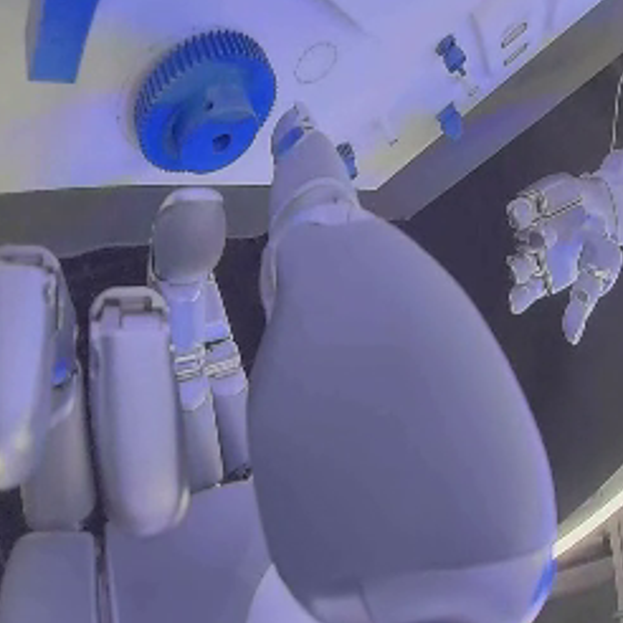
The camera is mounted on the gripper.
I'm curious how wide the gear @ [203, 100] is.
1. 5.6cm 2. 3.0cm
1.

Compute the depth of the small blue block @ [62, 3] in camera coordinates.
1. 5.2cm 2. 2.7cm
1.

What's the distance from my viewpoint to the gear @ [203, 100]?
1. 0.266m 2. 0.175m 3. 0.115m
3.

